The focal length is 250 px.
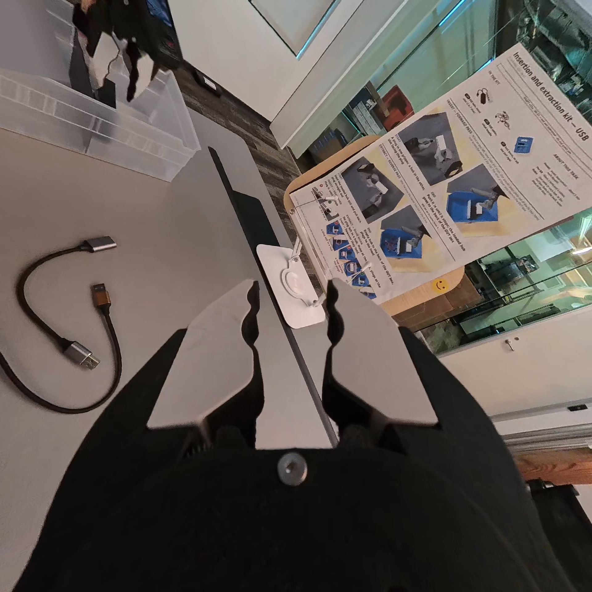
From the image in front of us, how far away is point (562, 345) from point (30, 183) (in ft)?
14.340

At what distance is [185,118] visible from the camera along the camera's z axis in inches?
18.19

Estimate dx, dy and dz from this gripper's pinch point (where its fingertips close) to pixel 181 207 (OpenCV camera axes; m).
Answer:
(-0.223, -0.166, 0.342)

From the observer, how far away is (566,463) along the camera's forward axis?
6.357ft

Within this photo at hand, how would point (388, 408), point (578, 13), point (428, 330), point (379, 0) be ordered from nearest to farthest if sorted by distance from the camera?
point (388, 408) < point (578, 13) < point (379, 0) < point (428, 330)

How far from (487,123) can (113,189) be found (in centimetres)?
61.5

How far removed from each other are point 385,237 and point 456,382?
16.56 inches

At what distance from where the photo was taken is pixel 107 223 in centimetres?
36.7

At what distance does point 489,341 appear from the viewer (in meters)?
3.291

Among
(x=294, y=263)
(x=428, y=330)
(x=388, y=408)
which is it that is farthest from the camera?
(x=428, y=330)

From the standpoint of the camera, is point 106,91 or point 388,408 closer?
point 388,408

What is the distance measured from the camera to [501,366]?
127.78 inches

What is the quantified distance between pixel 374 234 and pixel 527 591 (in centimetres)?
46.7

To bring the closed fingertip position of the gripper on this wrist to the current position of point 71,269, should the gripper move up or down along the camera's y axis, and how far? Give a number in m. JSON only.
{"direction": "up", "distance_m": 0.025}

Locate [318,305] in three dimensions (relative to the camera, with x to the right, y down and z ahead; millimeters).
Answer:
(62, 26, 672)

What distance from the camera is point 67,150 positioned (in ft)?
1.233

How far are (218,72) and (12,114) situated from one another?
10.035 ft

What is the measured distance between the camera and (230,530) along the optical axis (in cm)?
4.2

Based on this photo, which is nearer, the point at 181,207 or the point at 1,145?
the point at 1,145

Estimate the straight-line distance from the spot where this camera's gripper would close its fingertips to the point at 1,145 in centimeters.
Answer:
45.3

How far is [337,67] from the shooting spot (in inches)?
107.22

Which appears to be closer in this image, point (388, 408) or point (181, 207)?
point (388, 408)

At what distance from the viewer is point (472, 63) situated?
3833 millimetres

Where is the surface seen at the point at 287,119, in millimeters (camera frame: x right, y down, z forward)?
(-104, -2242, 3149)

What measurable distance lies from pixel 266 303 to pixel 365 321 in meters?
0.449

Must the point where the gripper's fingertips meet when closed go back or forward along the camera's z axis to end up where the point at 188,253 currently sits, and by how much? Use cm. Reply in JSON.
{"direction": "forward", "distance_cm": 30.4}

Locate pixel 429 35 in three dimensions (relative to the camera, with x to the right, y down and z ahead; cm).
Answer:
(171.5, -332.9, 317.9)
